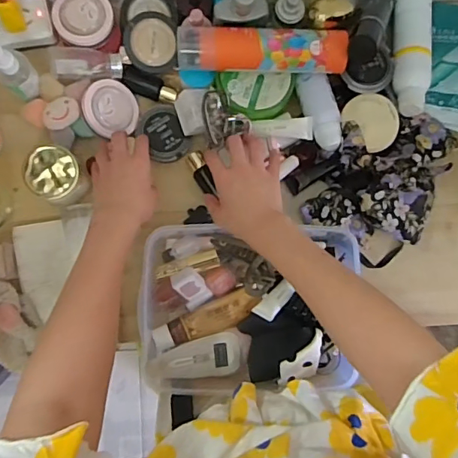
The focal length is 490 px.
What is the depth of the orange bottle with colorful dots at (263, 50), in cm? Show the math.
Edge pixels: (177, 48), (348, 52)
Actual size ~ 20.4 cm
Apparent size = sqrt((348 - 177)**2 + (52 - 48)**2) = 171 px
Distance = focal length * actual size / apparent size = 490 * 20.4 / 171 = 58.5 cm
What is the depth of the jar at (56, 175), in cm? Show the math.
Edge pixels: (24, 179), (88, 180)
Actual size ~ 8.0 cm
Apparent size = sqrt((88 - 24)**2 + (180 - 179)**2) = 64 px
Distance = focal length * actual size / apparent size = 490 * 8.0 / 64 = 61.2 cm
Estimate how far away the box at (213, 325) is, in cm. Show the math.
Edge pixels: (141, 273), (360, 272)
Actual size ~ 27.2 cm
Apparent size = sqrt((360 - 141)**2 + (273 - 272)**2) = 219 px
Distance = focal length * actual size / apparent size = 490 * 27.2 / 219 = 60.9 cm
